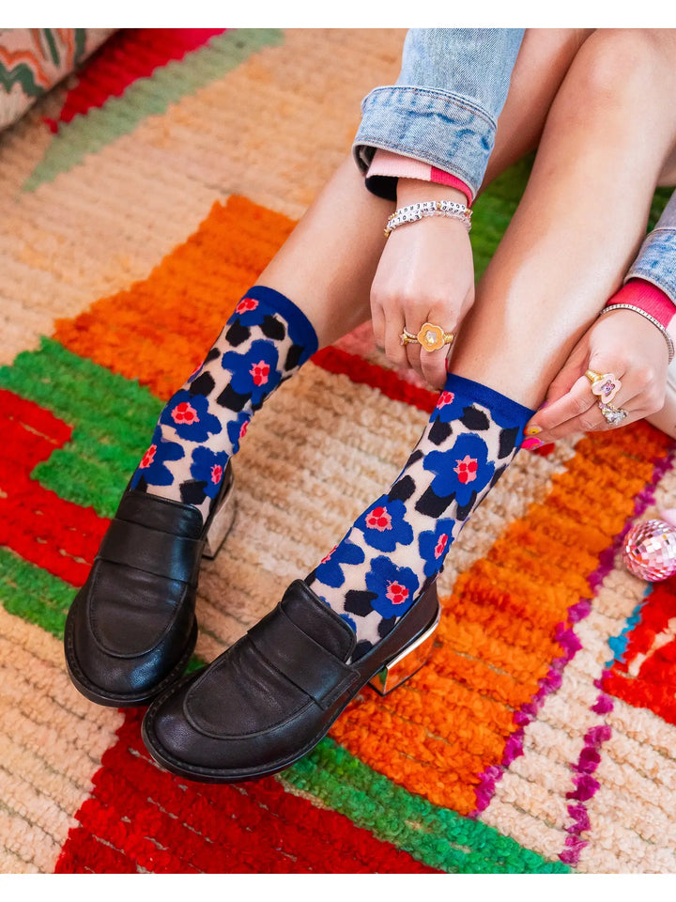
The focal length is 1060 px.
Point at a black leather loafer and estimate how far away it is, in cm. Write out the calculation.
Location: (275, 690)
Endpoints: (154, 757), (436, 599)
Size in the image = sqrt((436 - 154)^2 + (757 - 599)^2) = 323 px
True size: about 24.6 cm
Depth = focal length * true size / size in the image = 1060 * 24.6 / 323 = 80.7 cm
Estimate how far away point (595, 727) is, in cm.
89.0
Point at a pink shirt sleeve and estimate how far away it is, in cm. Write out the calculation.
Location: (413, 171)
Endpoints: (373, 160), (470, 192)
Size in the image = sqrt((470 - 373)^2 + (192 - 160)^2) = 102 px
True size: about 8.0 cm
Depth = focal length * true size / size in the image = 1060 * 8.0 / 102 = 83.1 cm
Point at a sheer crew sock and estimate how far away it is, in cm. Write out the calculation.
Location: (421, 509)
Endpoints: (345, 619), (499, 394)
Size in the image = sqrt((499 - 345)^2 + (619 - 394)^2) = 273 px
True size: about 21.3 cm
Depth = focal length * true size / size in the image = 1060 * 21.3 / 273 = 82.7 cm
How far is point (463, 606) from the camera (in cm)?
93.7
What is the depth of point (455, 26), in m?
0.83
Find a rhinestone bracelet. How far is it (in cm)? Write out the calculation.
Location: (428, 211)
Endpoints: (388, 219), (470, 209)
Size in the image = sqrt((470 - 388)^2 + (219 - 209)^2) = 83 px
True size: about 6.4 cm
Depth = focal length * true size / size in the image = 1060 * 6.4 / 83 = 81.7 cm
